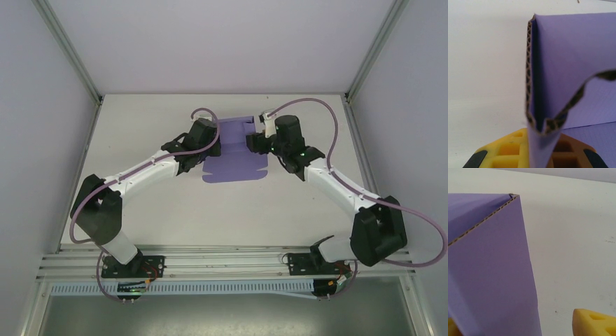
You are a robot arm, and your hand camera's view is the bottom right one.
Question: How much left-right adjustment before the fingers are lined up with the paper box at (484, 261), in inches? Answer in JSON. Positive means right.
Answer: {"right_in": -0.5}

